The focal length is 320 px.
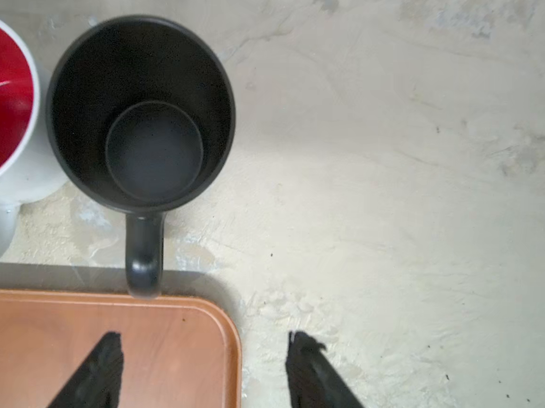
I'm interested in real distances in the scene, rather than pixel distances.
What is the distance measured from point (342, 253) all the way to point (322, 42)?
0.15m

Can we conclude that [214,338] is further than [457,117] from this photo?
No

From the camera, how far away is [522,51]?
0.32 meters

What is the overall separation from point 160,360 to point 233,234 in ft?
0.30

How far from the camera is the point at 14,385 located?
18.2cm

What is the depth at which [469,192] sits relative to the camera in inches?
11.48

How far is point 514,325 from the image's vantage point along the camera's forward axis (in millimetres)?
297

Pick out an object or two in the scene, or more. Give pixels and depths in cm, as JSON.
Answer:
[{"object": "counter", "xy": [446, 140], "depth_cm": 28.8}, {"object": "black mug", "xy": [145, 114], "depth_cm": 21.1}]

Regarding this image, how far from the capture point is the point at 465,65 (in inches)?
11.69

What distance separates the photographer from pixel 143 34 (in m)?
0.13

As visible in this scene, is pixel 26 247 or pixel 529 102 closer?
pixel 26 247

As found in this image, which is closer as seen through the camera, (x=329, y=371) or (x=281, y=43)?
(x=329, y=371)

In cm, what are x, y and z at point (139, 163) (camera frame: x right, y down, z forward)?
(-9.4, -2.6, 21.1)

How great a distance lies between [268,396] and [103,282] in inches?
5.30

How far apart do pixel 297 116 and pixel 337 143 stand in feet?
0.12

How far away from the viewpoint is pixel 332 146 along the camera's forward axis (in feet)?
0.85

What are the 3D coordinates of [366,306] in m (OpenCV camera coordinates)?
(0.064, 0.069, 0.261)

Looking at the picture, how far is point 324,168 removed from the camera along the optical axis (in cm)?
25.5
